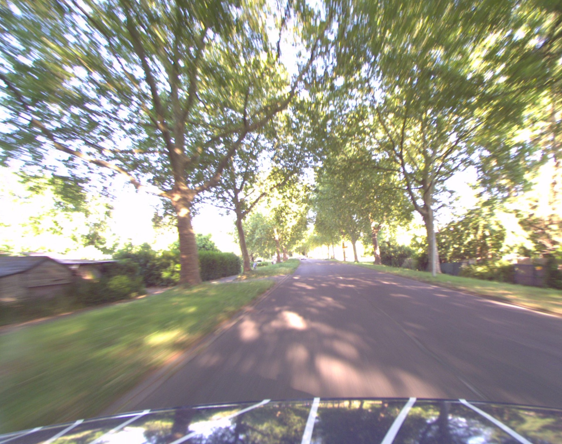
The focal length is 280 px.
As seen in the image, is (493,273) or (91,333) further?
(493,273)

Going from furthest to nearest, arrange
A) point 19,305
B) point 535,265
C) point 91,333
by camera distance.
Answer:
point 535,265 > point 19,305 > point 91,333

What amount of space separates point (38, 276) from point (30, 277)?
1.01 ft

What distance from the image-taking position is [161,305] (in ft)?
29.0

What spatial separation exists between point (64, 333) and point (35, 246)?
162ft

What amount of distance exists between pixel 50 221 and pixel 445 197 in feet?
171

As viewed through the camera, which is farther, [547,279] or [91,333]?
[547,279]

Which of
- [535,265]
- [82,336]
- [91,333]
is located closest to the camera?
[82,336]

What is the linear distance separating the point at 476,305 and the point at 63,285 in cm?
1654

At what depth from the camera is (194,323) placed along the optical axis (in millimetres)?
6651

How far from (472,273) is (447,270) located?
7.15 metres

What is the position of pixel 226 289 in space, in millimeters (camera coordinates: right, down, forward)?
(-2304, 3012, 12572)

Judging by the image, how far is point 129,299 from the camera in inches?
649

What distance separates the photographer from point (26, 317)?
11.3 m

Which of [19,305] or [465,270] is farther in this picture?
[465,270]

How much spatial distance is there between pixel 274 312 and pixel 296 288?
598cm

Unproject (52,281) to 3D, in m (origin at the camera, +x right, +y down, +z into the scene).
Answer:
(-9.56, 2.64, 13.25)

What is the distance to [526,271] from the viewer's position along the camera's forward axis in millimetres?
16632

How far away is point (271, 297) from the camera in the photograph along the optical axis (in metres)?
11.3

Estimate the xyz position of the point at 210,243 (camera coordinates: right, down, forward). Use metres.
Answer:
(-10.45, 3.44, 45.27)

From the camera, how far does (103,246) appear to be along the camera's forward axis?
58595mm

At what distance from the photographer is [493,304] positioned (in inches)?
303

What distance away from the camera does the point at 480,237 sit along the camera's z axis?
21.7 metres
